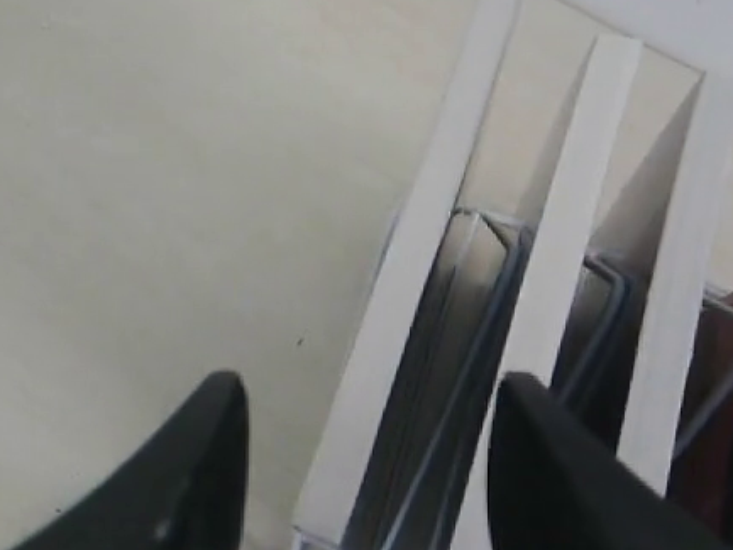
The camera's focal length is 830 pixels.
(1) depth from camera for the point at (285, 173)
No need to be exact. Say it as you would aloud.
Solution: four hundred twenty millimetres
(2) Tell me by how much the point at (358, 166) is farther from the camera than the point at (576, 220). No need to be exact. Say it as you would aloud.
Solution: two hundred thirty-one millimetres
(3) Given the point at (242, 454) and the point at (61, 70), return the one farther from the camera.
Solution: the point at (61, 70)
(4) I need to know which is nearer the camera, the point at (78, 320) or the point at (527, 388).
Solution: the point at (527, 388)
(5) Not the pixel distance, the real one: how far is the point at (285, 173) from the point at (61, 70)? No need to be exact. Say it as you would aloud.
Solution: one hundred twenty-nine millimetres
